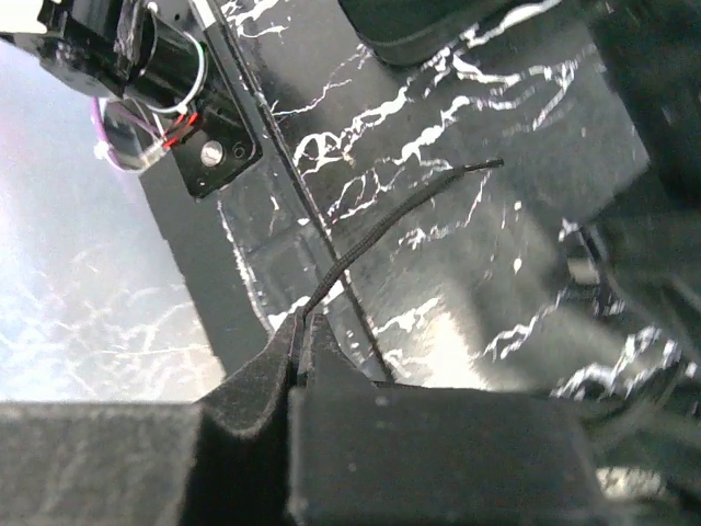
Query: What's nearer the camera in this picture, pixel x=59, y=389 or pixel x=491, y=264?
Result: pixel x=491, y=264
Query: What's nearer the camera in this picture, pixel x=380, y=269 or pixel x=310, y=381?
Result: pixel x=310, y=381
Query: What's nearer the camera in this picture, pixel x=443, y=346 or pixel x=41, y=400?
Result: pixel x=443, y=346
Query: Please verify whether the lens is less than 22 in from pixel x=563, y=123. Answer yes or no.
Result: yes
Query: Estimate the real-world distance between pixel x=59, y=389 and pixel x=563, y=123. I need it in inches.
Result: about 18 in
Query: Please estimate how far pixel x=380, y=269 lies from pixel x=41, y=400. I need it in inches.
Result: about 14 in
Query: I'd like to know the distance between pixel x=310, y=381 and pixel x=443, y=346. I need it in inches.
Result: about 8 in
